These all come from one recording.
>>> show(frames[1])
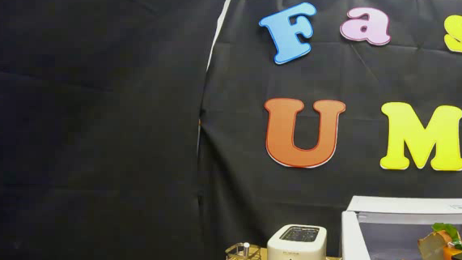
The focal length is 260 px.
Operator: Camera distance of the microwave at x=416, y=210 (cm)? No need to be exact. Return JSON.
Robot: {"estimate_cm": 43}
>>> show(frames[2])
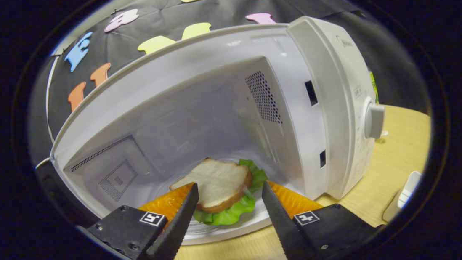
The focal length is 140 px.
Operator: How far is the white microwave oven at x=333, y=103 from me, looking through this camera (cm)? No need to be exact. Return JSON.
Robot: {"estimate_cm": 9}
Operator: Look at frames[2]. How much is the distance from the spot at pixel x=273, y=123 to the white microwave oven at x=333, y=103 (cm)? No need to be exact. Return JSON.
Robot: {"estimate_cm": 7}
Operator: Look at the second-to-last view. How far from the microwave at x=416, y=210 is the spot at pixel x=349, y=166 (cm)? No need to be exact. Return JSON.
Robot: {"estimate_cm": 46}
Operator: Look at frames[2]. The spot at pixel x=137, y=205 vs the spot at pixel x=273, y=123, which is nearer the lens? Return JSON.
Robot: {"estimate": "spot at pixel x=273, y=123"}
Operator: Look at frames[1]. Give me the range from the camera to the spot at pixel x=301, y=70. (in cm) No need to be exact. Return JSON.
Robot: {"estimate_cm": 106}
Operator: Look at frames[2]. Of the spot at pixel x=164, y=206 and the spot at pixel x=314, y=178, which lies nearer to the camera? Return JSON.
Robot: {"estimate": "spot at pixel x=164, y=206"}
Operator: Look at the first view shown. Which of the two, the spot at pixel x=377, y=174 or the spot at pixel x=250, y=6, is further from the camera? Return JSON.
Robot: {"estimate": "spot at pixel x=250, y=6"}
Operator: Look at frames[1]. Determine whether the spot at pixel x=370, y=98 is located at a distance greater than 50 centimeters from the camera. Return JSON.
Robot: {"estimate": true}
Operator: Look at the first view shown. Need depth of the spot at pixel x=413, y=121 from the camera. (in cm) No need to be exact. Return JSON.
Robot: {"estimate_cm": 81}
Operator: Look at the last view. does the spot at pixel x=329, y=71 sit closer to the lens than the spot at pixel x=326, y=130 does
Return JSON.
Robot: {"estimate": true}
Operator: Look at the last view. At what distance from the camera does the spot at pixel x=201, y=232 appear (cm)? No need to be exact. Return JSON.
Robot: {"estimate_cm": 13}
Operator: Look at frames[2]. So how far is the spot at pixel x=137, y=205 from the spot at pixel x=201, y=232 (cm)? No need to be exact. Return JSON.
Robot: {"estimate_cm": 15}
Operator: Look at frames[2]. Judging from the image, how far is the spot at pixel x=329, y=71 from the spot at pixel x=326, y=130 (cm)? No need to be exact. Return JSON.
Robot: {"estimate_cm": 7}
